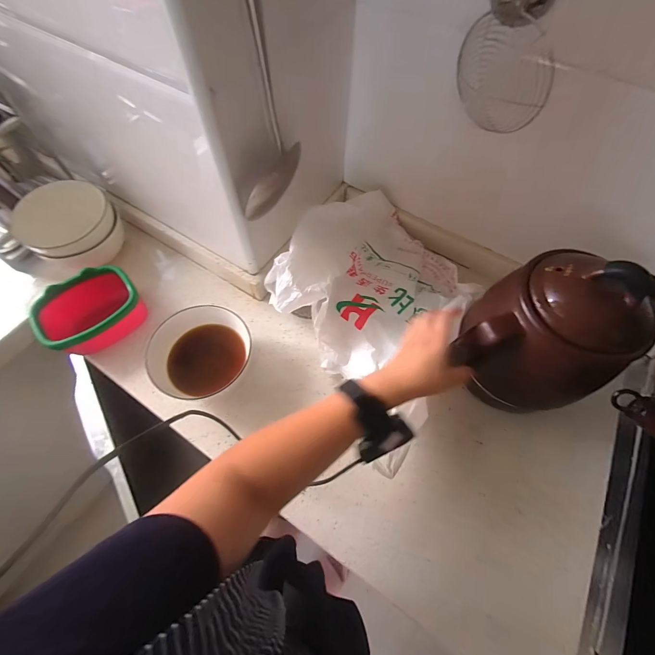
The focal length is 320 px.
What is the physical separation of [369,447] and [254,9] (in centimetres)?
45.3

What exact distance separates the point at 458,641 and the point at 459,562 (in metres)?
0.08

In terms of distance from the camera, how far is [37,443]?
28.96 inches

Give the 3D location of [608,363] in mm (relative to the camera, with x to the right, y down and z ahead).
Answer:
(342, 44, 388)

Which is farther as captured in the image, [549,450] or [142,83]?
[142,83]

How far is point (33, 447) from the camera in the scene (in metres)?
0.73

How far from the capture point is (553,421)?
51.0cm

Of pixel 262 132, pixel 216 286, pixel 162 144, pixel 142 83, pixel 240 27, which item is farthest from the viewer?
pixel 162 144

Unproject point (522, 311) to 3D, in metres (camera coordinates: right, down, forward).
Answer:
(0.238, -0.019, 0.388)

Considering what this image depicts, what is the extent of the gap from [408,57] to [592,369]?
0.52 m

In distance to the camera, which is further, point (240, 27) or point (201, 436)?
point (201, 436)

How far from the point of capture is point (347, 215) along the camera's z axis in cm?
55.5

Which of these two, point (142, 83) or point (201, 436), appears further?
point (142, 83)

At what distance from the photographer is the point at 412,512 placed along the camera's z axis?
1.513 ft

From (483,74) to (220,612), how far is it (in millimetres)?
558

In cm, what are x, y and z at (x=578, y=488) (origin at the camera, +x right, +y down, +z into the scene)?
(37.3, 23.9, 47.3)

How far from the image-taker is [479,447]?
0.50 meters

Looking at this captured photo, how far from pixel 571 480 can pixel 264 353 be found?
51.8 cm

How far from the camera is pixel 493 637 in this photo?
1.314 ft

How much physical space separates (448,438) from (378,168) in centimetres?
51.4

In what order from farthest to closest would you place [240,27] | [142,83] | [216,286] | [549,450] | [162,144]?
[162,144] → [142,83] → [216,286] → [549,450] → [240,27]

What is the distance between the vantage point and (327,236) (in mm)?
535

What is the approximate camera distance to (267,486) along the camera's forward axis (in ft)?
0.91
